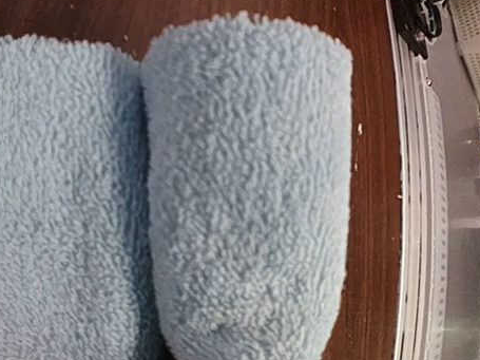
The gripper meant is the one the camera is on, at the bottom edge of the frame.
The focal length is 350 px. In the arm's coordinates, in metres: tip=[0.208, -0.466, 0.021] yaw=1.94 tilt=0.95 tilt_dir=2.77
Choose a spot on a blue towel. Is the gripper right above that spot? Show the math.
Blue towel: pixel (250, 103)
Spot straight below the gripper: (211, 343)
Offset right in the image ≈ -0.031 m (measured in the arm's xy plane; from this camera angle, the point appears right of the landing spot)
Offset up in the image ≈ 0.057 m
Image right, in the arm's axes = (cos(yaw), sin(yaw)) = (cos(1.94), sin(1.94)) = (-0.361, 0.933)
Image up, in the arm's axes = (-sin(yaw), cos(yaw)) = (-0.933, -0.361)
Move = offset right × image right + offset up × image up = -0.031 × (-0.361, 0.933) + 0.057 × (-0.933, -0.361) = (-0.042, -0.050) m
New position = tip + move = (0.208, -0.466) + (-0.042, -0.050) = (0.166, -0.516) m
Length of the move = √((-0.042)² + (-0.050)²) = 0.065 m
Lined up (within 0.02 m)? 0.065 ≥ 0.02, so no
